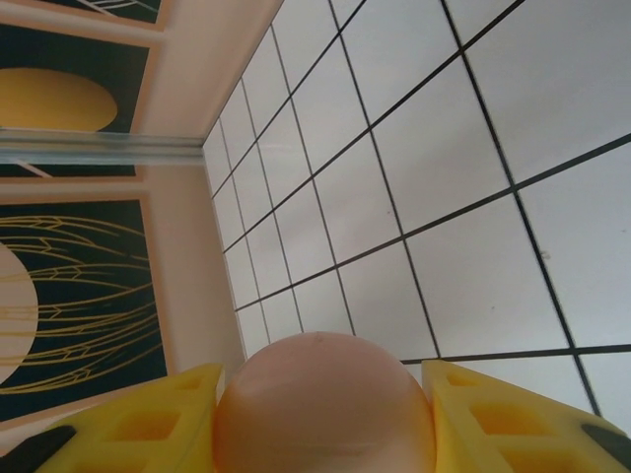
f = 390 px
| the point at x=194, y=236 distance from lens | 28.3 inches |
| depth to the point at x=490, y=178 | 9.9 inches |
| camera-to-point at x=100, y=353 distance | 23.4 inches |
| the point at x=17, y=278 observed depth | 22.4 inches |
| farther target (the point at x=501, y=296, the point at x=353, y=241) | the point at x=353, y=241 |
| sensor-to-point at x=470, y=132 distance | 10.2 inches |
